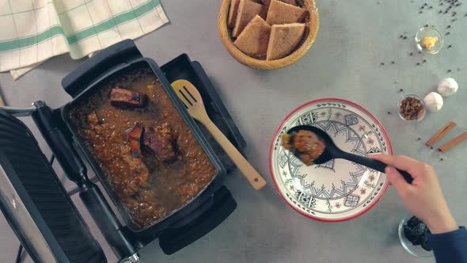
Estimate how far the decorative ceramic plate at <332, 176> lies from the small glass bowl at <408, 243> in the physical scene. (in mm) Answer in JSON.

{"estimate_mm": 232}

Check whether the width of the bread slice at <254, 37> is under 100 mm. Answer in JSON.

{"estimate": true}

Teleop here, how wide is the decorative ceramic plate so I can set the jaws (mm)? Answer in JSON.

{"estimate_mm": 260}

